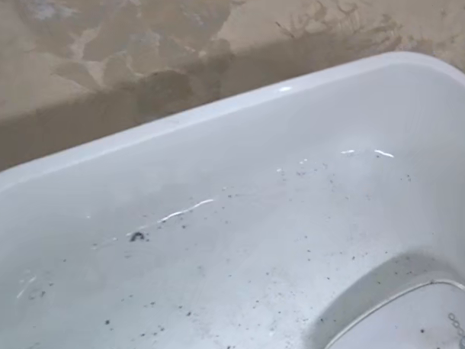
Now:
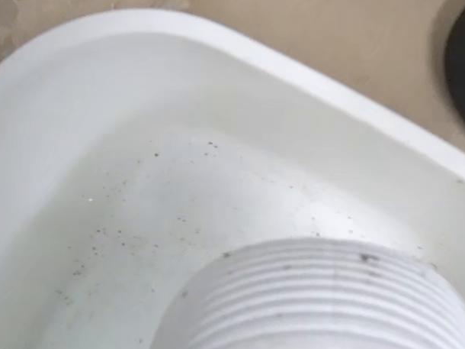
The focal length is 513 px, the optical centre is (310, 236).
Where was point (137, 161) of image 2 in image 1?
[286, 187]
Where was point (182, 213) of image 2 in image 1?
[308, 231]
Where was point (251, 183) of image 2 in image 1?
[356, 226]
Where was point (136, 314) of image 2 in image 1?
[264, 291]
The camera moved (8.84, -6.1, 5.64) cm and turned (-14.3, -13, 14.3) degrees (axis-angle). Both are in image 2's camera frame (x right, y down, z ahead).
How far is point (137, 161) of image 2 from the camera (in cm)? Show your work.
In image 1: (286, 187)
Lens distortion: small, but non-square pixels can throw off triangulation
Depth ≈ 17.4 cm
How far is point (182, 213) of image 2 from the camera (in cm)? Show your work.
In image 1: (308, 231)
Lens distortion: small
With the camera's turn undone = (308, 231) rotated by (14.3, 13, -14.3) degrees = (410, 84)
Shift in x = 410 - 182 = 228 px
Pixels from centre = 410 - 310 = 100 px
Depth = (focal length × move right - pixels from centre × move ahead) / shift = (513 × 8.84 - 100 × 5.64) / 228 = (4534.92 - 564) / 228 = 3970.92 / 228 = 17.4 cm
